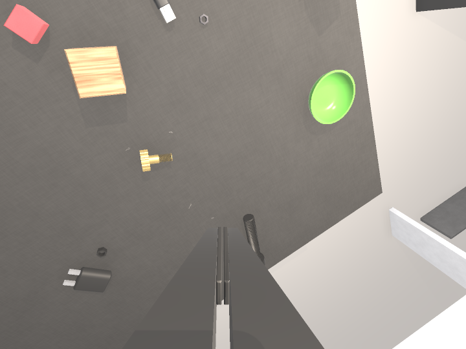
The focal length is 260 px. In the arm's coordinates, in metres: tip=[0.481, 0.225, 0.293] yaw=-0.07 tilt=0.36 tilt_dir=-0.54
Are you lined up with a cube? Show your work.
Cube: at (96, 71)
Spot straight below the gripper: (161, 113)
Offset right in the picture: about -0.062 m
Offset up in the picture: about 0.057 m
Picture right, in the arm's axes = (cos(yaw), sin(yaw)) = (cos(-0.07), sin(-0.07)) = (0.998, -0.070)
Picture up, in the arm's axes = (-sin(yaw), cos(yaw)) = (0.070, 0.998)
Move = offset right * picture right + offset up * picture up = -0.062 * (0.998, -0.070) + 0.057 * (0.070, 0.998) = (-0.058, 0.061) m
Goal = tip + move = (0.481, 0.225) + (-0.058, 0.061) = (0.423, 0.286) m
Length of the move = sqrt((-0.058)^2 + 0.061^2) = 0.084 m
Lined up (within 0.02 m)? 0.084 >= 0.02, so no
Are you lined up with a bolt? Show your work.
Bolt: at (153, 159)
Spot straight below the gripper: (161, 113)
Offset right in the picture: about -0.019 m
Offset up in the picture: about -0.055 m
Picture right, in the arm's axes = (cos(yaw), sin(yaw)) = (cos(-0.07), sin(-0.07)) = (0.998, -0.070)
Picture up, in the arm's axes = (-sin(yaw), cos(yaw)) = (0.070, 0.998)
Move = offset right * picture right + offset up * picture up = -0.019 * (0.998, -0.070) + (-0.055) * (0.070, 0.998) = (-0.023, -0.054) m
Goal = tip + move = (0.481, 0.225) + (-0.023, -0.054) = (0.458, 0.171) m
Length of the move = sqrt((-0.023)^2 + (-0.054)^2) = 0.059 m
Lined up (within 0.02 m)? 0.059 >= 0.02, so no
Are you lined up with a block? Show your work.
Block: at (26, 24)
Spot straight below the gripper: (161, 113)
Offset right in the picture: about -0.116 m
Offset up in the picture: about 0.097 m
Picture right, in the arm's axes = (cos(yaw), sin(yaw)) = (cos(-0.07), sin(-0.07)) = (0.998, -0.070)
Picture up, in the arm's axes = (-sin(yaw), cos(yaw)) = (0.070, 0.998)
Move = offset right * picture right + offset up * picture up = -0.116 * (0.998, -0.070) + 0.097 * (0.070, 0.998) = (-0.109, 0.105) m
Goal = tip + move = (0.481, 0.225) + (-0.109, 0.105) = (0.372, 0.330) m
Length of the move = sqrt((-0.109)^2 + 0.105^2) = 0.151 m
Lined up (within 0.02 m)? 0.151 >= 0.02, so no
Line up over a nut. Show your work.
Nut: at (206, 17)
Spot straight below the gripper: (161, 113)
Offset right in the picture: about 0.063 m
Offset up in the picture: about 0.111 m
Picture right, in the arm's axes = (cos(yaw), sin(yaw)) = (cos(-0.07), sin(-0.07)) = (0.998, -0.070)
Picture up, in the arm's axes = (-sin(yaw), cos(yaw)) = (0.070, 0.998)
Move = offset right * picture right + offset up * picture up = 0.063 * (0.998, -0.070) + 0.111 * (0.070, 0.998) = (0.071, 0.106) m
Goal = tip + move = (0.481, 0.225) + (0.071, 0.106) = (0.552, 0.331) m
Length of the move = sqrt(0.071^2 + 0.106^2) = 0.128 m
Lined up before the move (within 0.02 m)? 0.128 >= 0.02, so no
